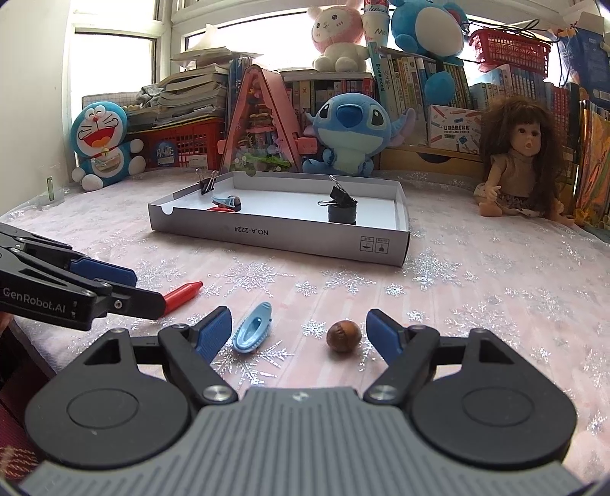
To put the doll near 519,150 where the blue clip near 252,331 is, should it go right or left in the photo? -> left
Is the blue clip near 252,331 closer to the camera than the doll? Answer closer if so, farther if not. -> closer
The blue clip near 252,331 wider than 30 millimeters? -> no
Work out the camera-relative left/right, up/down and forward/back move that takes the blue clip near 252,331 to the spot where the black binder clip near 342,209 is. -> 76 millimeters right, 93 millimeters up, 149 millimeters forward
The direction from the blue clip near 252,331 to the doll in the image: down or up? -> up
